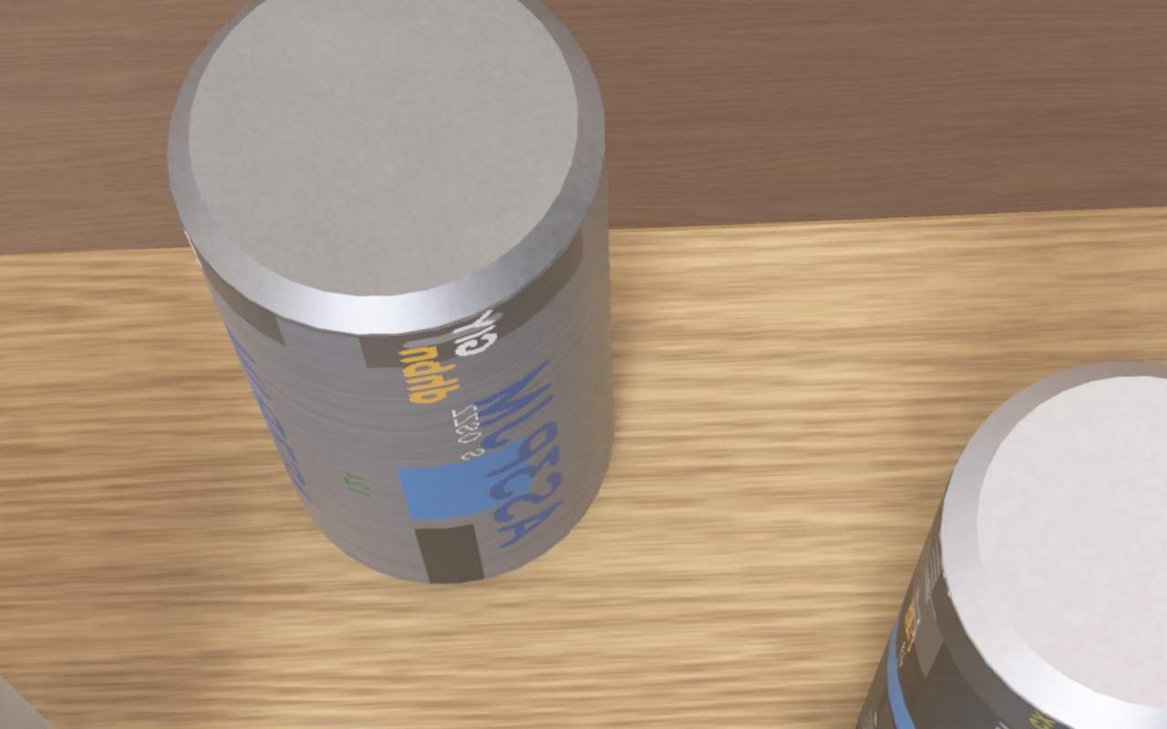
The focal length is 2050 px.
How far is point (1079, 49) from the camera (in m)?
1.21
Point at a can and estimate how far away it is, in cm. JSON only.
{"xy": [410, 267], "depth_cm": 29.4}
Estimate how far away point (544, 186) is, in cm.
29.9
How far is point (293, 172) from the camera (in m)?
0.30
